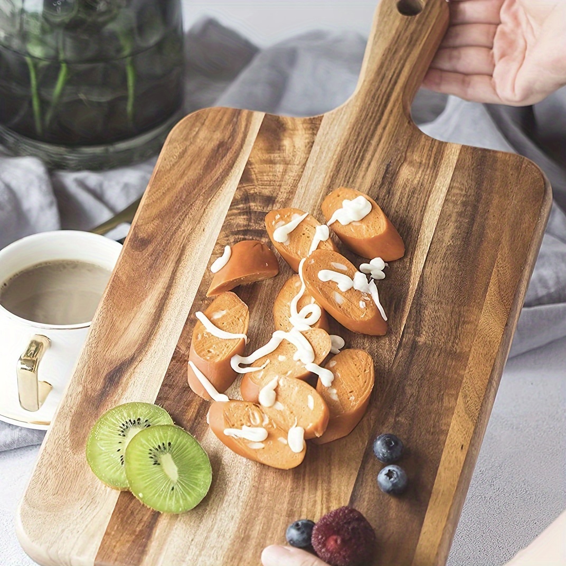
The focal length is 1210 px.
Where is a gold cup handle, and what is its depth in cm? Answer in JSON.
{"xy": [30, 374], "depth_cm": 69.9}
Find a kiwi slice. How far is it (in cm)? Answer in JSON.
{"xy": [167, 469], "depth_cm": 64.3}
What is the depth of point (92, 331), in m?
0.707
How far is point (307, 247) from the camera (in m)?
0.730
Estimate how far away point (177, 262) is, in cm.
73.3
